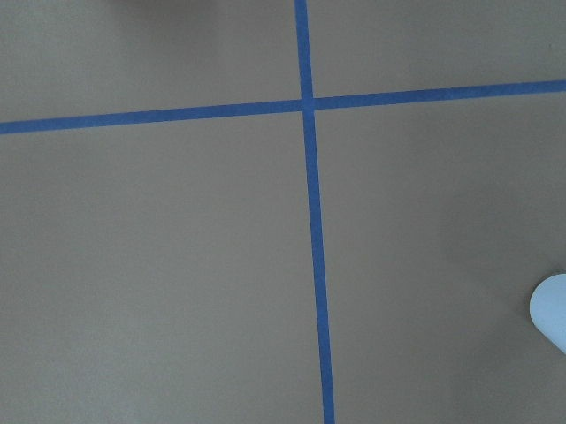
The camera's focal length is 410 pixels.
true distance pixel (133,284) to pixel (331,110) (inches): 8.8
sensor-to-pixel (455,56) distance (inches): 13.2
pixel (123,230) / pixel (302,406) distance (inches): 8.7
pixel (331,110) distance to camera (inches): 13.4
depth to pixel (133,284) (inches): 14.0
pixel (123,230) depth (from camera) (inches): 13.8
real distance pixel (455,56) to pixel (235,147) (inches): 7.7
